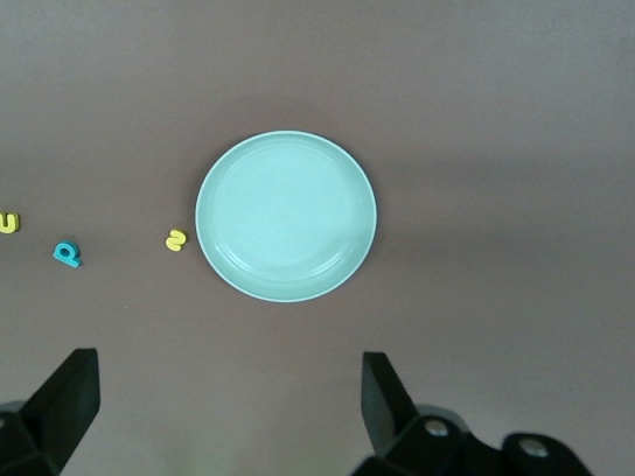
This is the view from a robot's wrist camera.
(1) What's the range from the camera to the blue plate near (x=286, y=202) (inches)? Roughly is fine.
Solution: 20
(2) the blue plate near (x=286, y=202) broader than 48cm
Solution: No
